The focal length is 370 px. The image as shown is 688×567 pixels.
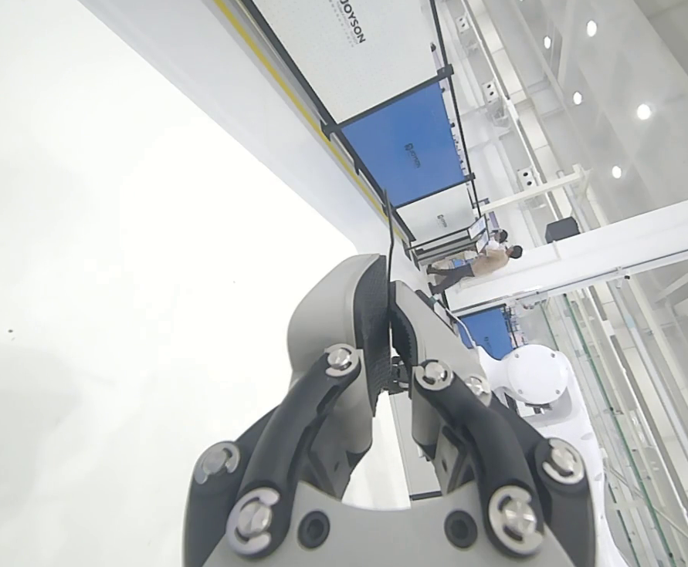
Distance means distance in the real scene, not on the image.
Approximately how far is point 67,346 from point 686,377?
595.7 cm

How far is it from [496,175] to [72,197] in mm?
5921

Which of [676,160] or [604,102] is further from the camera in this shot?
[604,102]

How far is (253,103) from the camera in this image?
1.834 m

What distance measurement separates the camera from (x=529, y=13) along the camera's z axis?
5.294 metres

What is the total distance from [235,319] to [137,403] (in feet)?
0.438

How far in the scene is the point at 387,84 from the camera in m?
2.382

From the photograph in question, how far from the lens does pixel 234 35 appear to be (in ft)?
6.086

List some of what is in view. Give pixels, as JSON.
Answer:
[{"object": "thin black zip tie", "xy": [390, 230]}]

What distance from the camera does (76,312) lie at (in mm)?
262

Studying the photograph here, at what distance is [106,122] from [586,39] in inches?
241.83

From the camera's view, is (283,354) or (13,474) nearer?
(13,474)

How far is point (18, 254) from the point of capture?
24.3cm

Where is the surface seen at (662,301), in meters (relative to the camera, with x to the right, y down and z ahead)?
(4.335, 0.236, 4.168)

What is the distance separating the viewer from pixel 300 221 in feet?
1.981

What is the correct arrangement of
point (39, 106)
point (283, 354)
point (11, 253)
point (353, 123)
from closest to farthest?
1. point (11, 253)
2. point (39, 106)
3. point (283, 354)
4. point (353, 123)

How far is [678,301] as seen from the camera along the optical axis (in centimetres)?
404.6

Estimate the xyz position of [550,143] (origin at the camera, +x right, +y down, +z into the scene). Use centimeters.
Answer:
(332.4, -226.7, 516.5)
